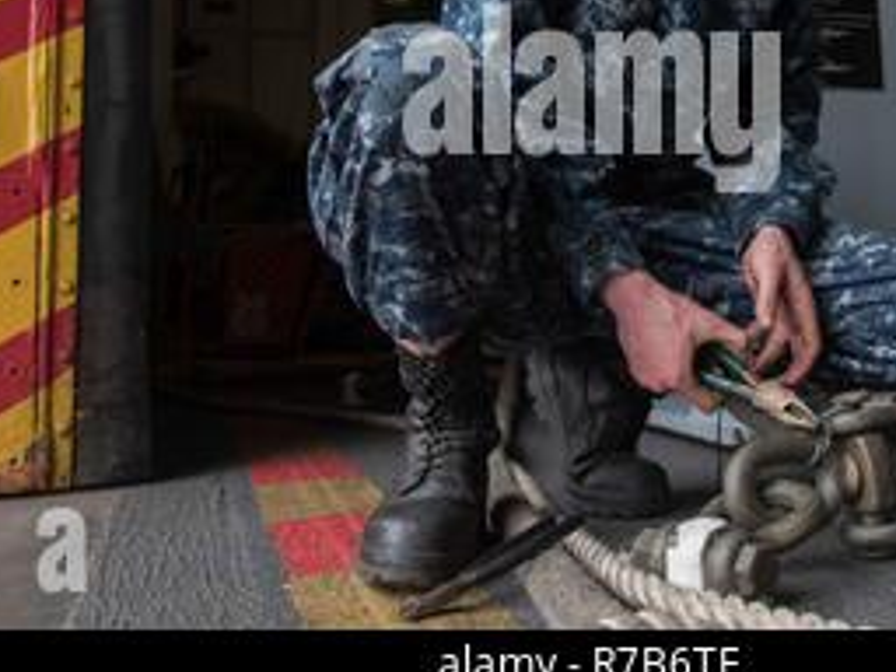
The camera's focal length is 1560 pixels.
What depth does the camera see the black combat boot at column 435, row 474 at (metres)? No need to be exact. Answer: Around 1.75 metres.
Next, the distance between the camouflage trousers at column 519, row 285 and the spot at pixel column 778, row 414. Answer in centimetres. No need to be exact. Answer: Around 34 centimetres.
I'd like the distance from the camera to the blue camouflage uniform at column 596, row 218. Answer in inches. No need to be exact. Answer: Around 70 inches.
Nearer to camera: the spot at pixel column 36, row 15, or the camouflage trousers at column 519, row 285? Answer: The camouflage trousers at column 519, row 285.
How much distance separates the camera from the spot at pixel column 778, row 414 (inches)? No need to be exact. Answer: Around 67 inches.
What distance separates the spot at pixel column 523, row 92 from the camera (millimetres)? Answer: Around 1733 millimetres.
